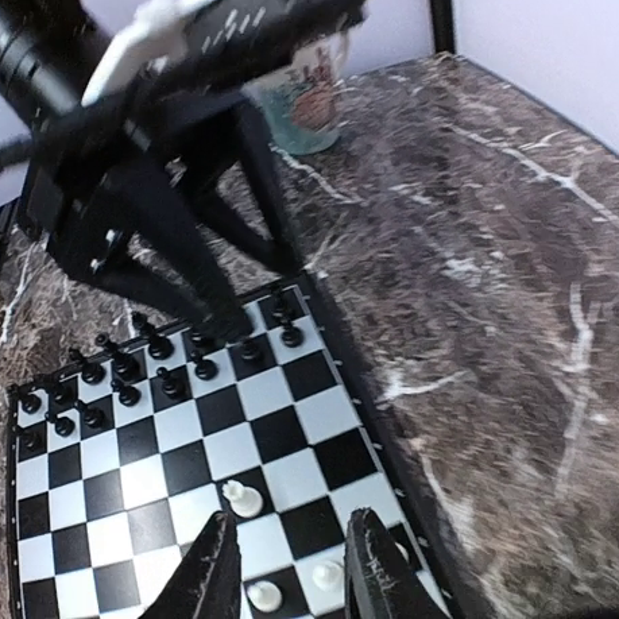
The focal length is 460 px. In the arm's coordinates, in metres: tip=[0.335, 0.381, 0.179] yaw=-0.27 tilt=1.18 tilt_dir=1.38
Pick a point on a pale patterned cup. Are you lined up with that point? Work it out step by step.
Pale patterned cup: pixel (310, 99)
Where the gripper would land, going straight down: (357, 591)
Gap right in the image ≈ 0.000 m
Gap up in the image ≈ 0.427 m
Image right, in the arm's axes = (cos(yaw), sin(yaw)) = (cos(-0.27), sin(-0.27)) = (0.964, -0.267)
Image up, in the arm's axes = (-sin(yaw), cos(yaw)) = (0.267, 0.964)
Move = gap right * image right + gap up * image up = 0.000 * (0.964, -0.267) + 0.427 * (0.267, 0.964) = (0.114, 0.412) m
New position = tip + move = (0.335, 0.381) + (0.114, 0.412) = (0.449, 0.793) m
Length of the move = sqrt(0.114^2 + 0.412^2) = 0.427 m
Lined up (within 0.02 m)? 0.427 >= 0.02, so no
